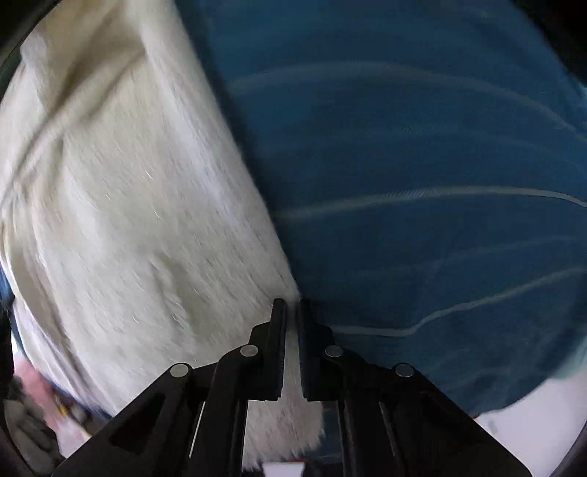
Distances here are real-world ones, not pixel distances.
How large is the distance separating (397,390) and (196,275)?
0.334 ft

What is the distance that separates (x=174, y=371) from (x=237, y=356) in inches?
0.97

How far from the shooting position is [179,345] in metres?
0.112

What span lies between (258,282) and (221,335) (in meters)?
0.039

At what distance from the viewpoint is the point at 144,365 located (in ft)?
0.370

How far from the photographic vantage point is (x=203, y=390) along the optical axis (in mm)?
61

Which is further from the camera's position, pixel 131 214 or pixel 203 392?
pixel 131 214

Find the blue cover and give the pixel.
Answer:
[421, 183]

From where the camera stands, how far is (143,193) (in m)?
0.096

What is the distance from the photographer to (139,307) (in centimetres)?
10.7

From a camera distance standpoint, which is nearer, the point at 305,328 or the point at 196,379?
the point at 196,379

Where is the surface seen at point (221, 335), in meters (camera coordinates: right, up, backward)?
(-0.040, -0.048, -0.113)

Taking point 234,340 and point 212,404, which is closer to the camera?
point 212,404

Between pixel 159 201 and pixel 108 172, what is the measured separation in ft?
0.140

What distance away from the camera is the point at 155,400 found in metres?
0.050

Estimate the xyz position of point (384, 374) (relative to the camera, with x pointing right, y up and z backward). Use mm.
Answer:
(30, -42, -62)

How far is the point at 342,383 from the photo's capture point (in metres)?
0.064

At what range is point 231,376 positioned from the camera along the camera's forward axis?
6.2cm
